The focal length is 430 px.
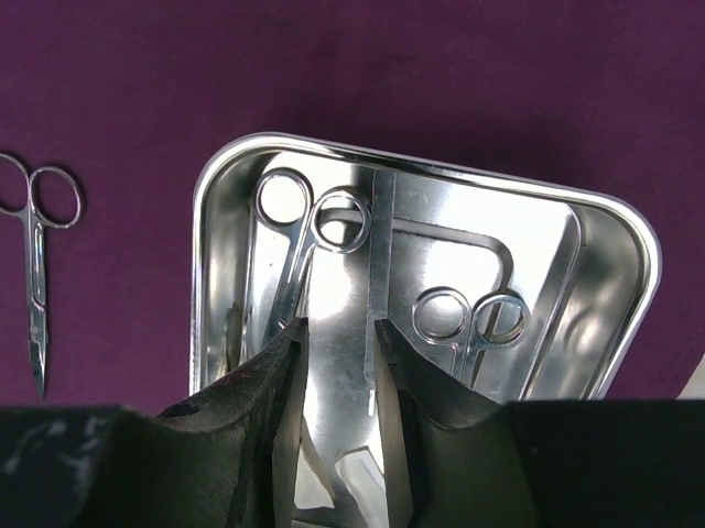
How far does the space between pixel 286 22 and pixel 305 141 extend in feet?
0.200

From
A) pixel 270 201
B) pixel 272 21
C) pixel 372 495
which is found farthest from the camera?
pixel 372 495

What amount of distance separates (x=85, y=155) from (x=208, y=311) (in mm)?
95

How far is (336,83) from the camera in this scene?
17.0cm

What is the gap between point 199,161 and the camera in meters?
0.186

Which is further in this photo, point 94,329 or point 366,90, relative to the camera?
point 94,329

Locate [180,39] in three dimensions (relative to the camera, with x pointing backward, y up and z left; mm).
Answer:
(-169, 91, 68)

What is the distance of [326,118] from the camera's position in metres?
0.175

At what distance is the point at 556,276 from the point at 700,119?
7.8cm

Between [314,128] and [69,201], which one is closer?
[314,128]

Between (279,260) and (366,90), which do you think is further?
(279,260)

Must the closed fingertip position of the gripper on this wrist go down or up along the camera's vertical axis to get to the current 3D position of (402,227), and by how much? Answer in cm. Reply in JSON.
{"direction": "up", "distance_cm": 3.8}

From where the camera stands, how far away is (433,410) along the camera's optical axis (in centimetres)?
7.3

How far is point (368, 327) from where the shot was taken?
8.11 inches

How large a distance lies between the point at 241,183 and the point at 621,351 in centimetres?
15.9

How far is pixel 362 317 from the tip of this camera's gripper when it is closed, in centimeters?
5.7

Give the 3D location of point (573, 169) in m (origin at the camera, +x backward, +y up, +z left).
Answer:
(-0.172, 0.039, -0.089)

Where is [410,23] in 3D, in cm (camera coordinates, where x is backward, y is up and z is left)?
(-16.0, 9.1, -2.2)

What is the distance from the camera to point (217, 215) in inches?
6.22

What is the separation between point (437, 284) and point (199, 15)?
5.79 inches

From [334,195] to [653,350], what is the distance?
163 mm

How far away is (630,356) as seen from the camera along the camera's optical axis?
0.657 feet

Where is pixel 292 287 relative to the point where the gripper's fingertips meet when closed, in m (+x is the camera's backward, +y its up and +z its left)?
(-0.054, 0.011, 0.024)

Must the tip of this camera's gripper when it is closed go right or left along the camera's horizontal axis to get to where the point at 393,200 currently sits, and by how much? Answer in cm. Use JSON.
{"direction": "right", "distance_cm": 2.1}

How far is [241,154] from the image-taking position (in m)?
0.142

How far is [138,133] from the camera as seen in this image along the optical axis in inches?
7.26

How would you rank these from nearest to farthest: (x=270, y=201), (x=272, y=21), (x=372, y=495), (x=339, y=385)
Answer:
(x=272, y=21)
(x=270, y=201)
(x=339, y=385)
(x=372, y=495)
